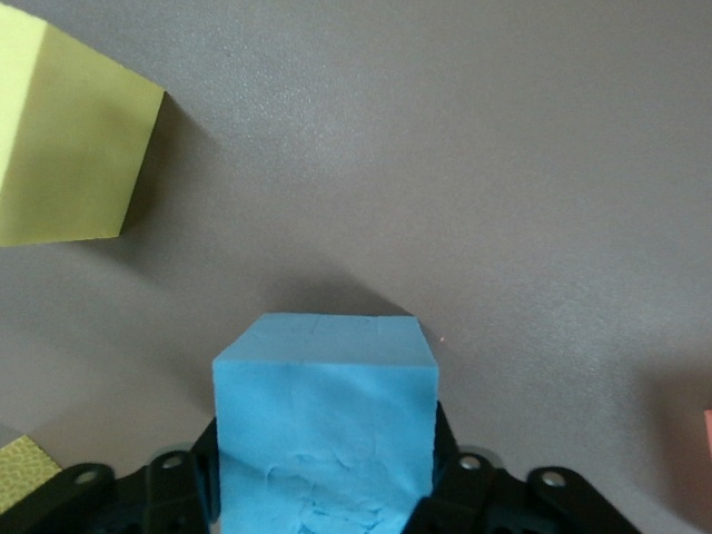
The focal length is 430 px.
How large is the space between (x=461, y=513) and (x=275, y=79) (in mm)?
154

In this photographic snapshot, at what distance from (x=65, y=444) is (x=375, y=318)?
14.9cm

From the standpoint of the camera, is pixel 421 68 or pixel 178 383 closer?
pixel 421 68

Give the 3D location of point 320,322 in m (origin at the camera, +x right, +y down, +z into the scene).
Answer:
(-0.014, 0.019, 0.161)

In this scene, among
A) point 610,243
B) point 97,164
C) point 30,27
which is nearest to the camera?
point 30,27

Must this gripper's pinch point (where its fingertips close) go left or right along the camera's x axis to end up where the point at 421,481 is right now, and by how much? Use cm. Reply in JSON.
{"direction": "right", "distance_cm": 2.7}

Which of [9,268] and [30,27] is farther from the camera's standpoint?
[9,268]

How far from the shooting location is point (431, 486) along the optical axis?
117mm

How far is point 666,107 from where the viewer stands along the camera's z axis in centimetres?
15.8

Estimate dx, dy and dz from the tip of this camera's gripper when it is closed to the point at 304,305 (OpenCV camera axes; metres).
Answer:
(-0.012, -0.049, 0.010)

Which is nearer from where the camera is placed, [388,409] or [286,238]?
[388,409]

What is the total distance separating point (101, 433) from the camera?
187 mm

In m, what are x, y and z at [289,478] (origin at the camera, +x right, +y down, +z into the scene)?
(-0.019, 0.057, 0.118)

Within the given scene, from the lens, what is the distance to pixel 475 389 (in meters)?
0.176

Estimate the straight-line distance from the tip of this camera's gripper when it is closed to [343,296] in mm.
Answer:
53

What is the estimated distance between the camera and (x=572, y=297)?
0.169 m

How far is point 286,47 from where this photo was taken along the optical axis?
0.162 metres

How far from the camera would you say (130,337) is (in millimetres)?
180

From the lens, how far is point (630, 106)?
0.520 feet

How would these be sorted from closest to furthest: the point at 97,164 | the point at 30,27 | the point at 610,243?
the point at 30,27 < the point at 97,164 < the point at 610,243

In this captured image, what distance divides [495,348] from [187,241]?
0.431ft

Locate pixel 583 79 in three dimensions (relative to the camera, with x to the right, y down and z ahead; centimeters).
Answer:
(8.3, -7.1, 15.8)

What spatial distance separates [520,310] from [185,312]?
136mm

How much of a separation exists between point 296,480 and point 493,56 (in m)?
0.158

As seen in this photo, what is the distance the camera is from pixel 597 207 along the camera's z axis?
164 mm

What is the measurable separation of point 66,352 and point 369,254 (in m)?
0.136

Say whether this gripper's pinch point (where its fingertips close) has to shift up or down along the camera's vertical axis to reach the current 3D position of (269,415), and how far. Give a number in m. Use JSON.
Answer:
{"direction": "up", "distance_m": 0.024}
